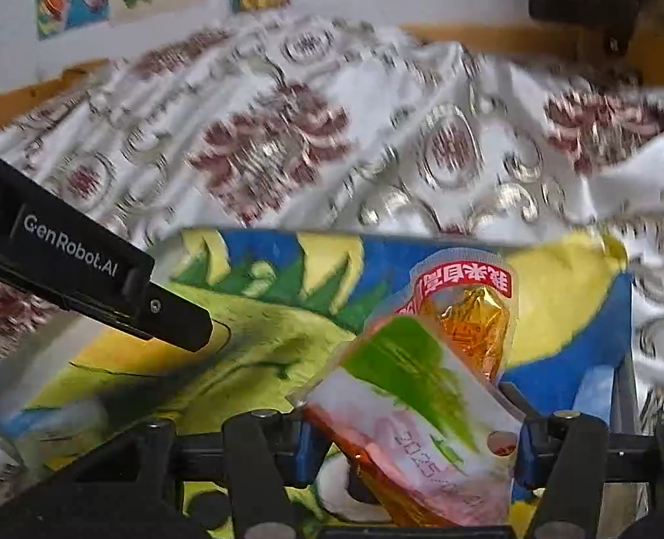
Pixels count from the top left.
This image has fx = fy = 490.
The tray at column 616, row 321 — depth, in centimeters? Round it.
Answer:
22 cm
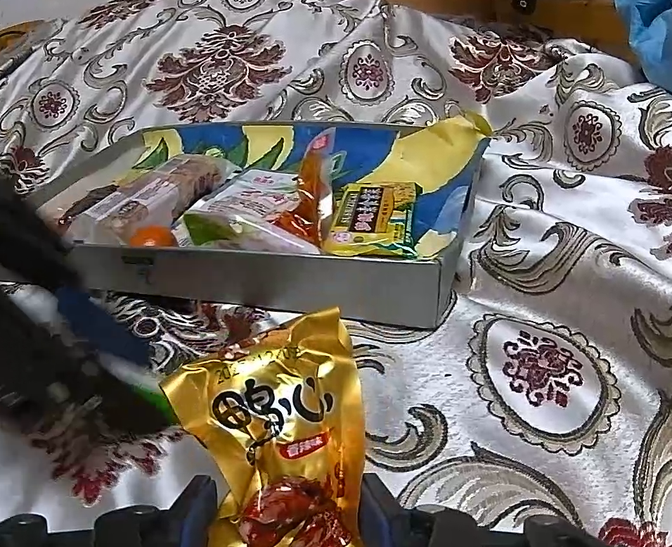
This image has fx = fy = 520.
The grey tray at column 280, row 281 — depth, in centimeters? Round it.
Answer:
26 cm
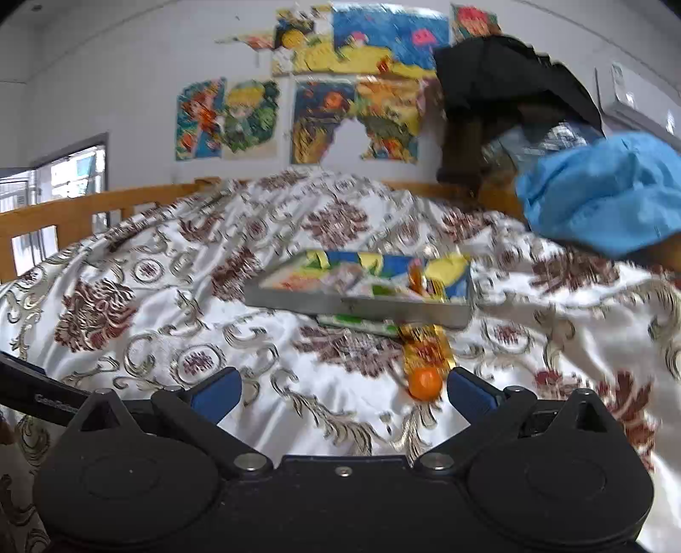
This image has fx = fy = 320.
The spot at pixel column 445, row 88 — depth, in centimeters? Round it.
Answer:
77 cm
